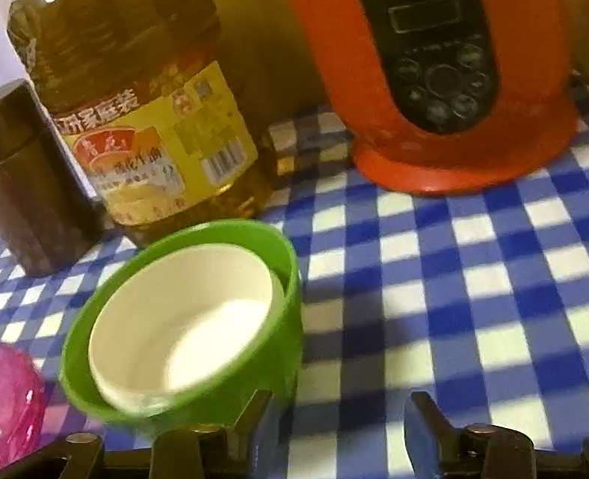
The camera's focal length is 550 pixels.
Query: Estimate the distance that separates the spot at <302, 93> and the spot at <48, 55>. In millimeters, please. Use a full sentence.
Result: The actual distance between the spot at <302, 93> and the spot at <48, 55> is close to 296 mm.
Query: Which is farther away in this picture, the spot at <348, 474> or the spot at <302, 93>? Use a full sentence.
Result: When the spot at <348, 474> and the spot at <302, 93> are compared by camera distance, the farther is the spot at <302, 93>.
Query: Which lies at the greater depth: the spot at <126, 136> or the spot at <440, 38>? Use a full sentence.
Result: Of the spot at <126, 136> and the spot at <440, 38>, the one farther from the camera is the spot at <126, 136>.
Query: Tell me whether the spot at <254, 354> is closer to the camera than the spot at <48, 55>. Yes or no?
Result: yes
